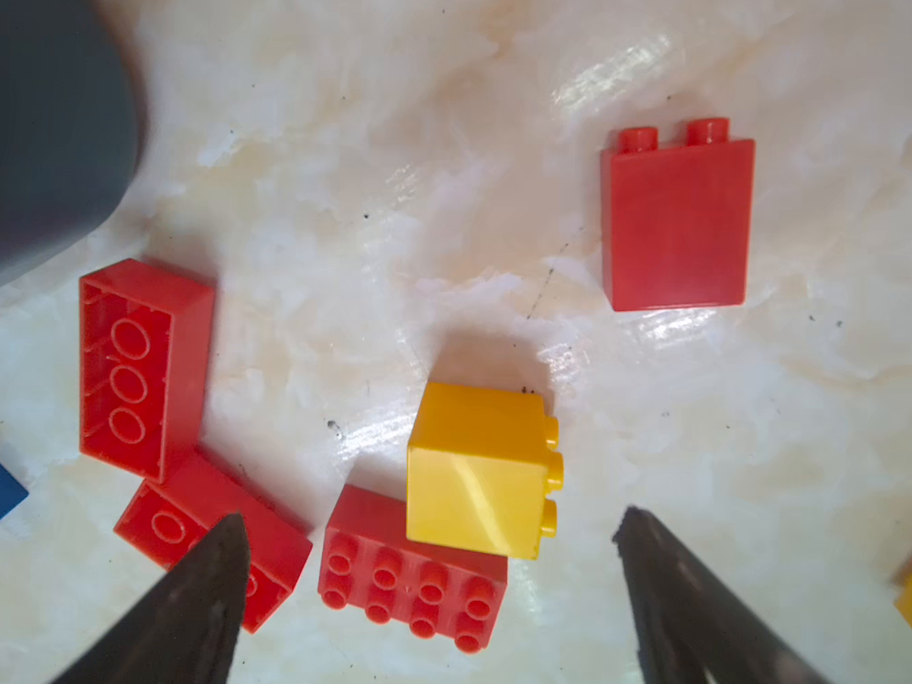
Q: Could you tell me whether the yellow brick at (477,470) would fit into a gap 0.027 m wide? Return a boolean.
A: False
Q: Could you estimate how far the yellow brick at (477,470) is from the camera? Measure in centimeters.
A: 12.5 cm
